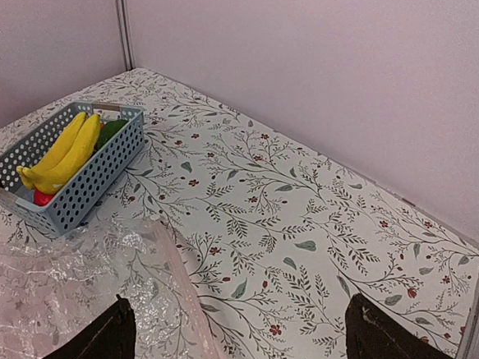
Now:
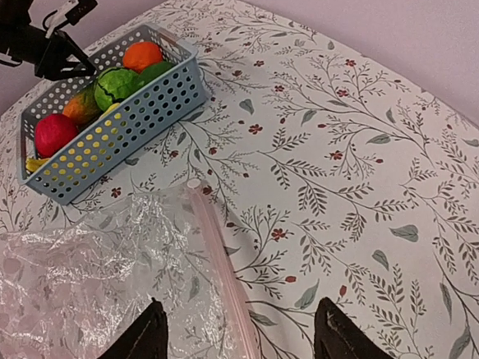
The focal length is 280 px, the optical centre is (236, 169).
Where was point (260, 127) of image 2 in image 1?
[197, 181]
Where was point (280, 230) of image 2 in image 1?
[215, 248]
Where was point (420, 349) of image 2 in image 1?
[331, 320]
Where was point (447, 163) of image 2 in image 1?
[336, 201]
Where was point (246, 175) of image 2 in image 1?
[188, 213]
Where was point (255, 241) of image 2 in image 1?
[198, 256]
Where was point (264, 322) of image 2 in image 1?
[211, 309]
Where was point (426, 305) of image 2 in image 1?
[329, 290]
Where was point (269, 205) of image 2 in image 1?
[206, 232]
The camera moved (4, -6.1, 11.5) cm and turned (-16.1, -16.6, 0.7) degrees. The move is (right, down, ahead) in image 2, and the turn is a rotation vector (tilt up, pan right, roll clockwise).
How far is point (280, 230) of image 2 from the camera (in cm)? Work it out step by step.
Match in image 1: (215, 248)
Lens distortion: small
With the camera's turn undone = (215, 248) rotated by (16.1, 16.6, -0.7) degrees = (297, 167)
Disparity in y = 167 − 230 = -63 px
Pixels from centre = 167 − 169 = -2 px
Depth = (focal length × move down − pixels from centre × move ahead) / disparity = (280 × (-6.1) − (-2) × 11.5) / (-63) = (-1708 − (-23)) / (-63) = -1685 / (-63) = 26.7 cm
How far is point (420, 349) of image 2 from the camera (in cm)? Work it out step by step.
Match in image 1: (331, 320)
Lens distortion: too large to triangulate
Depth ≈ 17.6 cm
